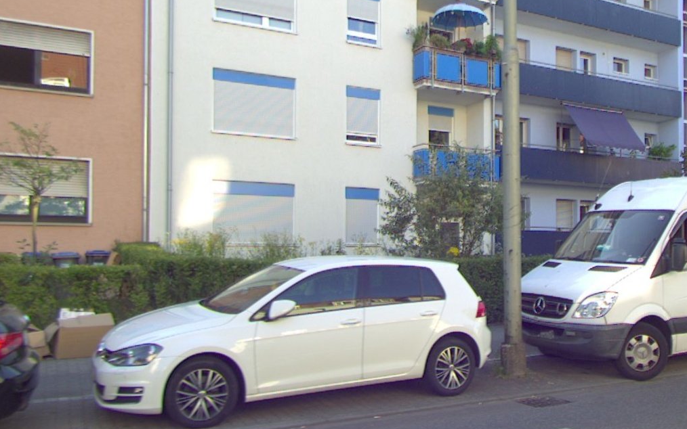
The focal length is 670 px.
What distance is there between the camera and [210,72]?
59.7 feet

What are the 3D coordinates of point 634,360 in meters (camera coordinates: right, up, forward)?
(3.61, -1.75, 7.88)

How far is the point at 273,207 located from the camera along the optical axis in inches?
740

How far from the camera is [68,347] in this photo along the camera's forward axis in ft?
30.6

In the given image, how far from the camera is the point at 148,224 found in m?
17.4

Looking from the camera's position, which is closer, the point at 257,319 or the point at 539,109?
the point at 257,319

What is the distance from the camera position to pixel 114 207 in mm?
17158

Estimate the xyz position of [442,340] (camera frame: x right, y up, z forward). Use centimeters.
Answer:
(108, -131, 711)

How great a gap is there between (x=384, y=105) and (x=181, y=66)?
583cm

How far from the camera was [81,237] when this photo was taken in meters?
16.8

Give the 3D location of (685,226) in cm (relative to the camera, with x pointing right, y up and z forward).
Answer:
(478, -16, 882)

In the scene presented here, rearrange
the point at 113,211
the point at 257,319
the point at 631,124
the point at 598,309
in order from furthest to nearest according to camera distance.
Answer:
the point at 631,124 > the point at 113,211 > the point at 598,309 > the point at 257,319

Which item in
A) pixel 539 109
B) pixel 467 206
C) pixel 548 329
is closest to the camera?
pixel 548 329

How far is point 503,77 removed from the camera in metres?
8.22

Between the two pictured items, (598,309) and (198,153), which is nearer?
(598,309)

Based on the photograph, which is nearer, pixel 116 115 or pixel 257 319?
pixel 257 319

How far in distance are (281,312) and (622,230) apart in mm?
5914

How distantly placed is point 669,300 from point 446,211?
6.90 metres

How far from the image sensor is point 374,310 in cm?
682

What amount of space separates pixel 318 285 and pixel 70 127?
1200 centimetres

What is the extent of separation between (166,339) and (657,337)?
5696 millimetres

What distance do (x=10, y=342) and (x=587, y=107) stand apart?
21558mm

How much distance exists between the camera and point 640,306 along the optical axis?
7827 millimetres
